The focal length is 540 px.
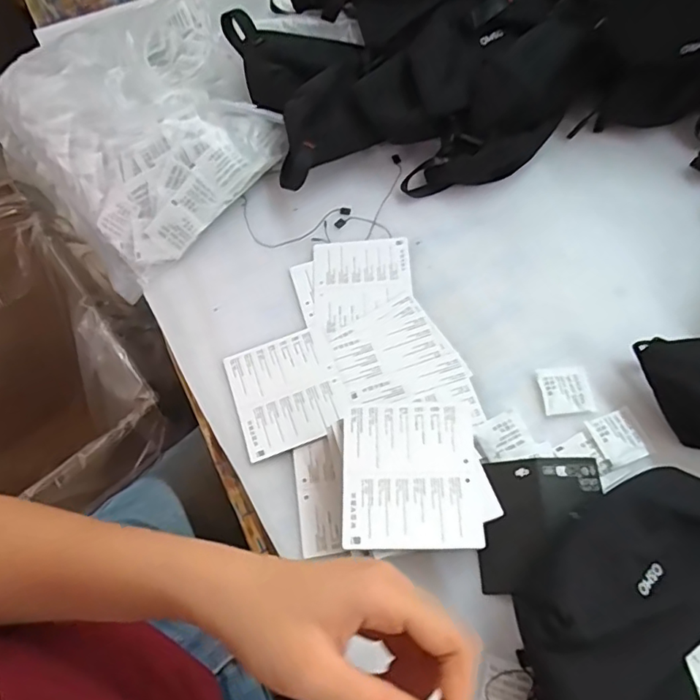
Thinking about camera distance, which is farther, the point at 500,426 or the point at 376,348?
the point at 376,348

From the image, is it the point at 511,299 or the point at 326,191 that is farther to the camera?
the point at 326,191

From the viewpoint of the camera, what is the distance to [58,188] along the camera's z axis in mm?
604

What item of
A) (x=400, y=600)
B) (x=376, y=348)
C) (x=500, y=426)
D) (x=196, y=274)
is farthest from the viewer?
(x=196, y=274)

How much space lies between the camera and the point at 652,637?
31.9cm

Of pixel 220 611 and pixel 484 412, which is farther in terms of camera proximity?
pixel 484 412

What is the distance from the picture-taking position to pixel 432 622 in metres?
0.227

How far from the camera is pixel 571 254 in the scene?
51.3 cm

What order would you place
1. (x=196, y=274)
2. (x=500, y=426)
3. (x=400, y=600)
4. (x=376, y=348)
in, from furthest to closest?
(x=196, y=274) → (x=376, y=348) → (x=500, y=426) → (x=400, y=600)

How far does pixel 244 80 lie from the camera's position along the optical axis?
61.4 centimetres

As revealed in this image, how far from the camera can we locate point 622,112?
56.4cm

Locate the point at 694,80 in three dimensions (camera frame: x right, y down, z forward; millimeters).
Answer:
(339, -266, 534)

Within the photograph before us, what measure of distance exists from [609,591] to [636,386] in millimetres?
181

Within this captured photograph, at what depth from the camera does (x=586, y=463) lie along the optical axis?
0.405 metres

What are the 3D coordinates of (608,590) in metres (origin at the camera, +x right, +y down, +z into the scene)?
(0.153, 0.142, 0.321)

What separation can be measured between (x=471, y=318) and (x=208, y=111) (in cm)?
33.1

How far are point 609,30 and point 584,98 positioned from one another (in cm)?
6.3

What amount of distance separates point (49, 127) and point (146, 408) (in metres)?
0.323

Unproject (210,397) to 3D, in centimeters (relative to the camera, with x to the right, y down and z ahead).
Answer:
(-11.9, 4.1, 46.5)

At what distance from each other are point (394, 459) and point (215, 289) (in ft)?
0.817

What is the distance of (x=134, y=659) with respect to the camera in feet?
1.068

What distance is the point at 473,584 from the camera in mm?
381

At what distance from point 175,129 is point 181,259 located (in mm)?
125
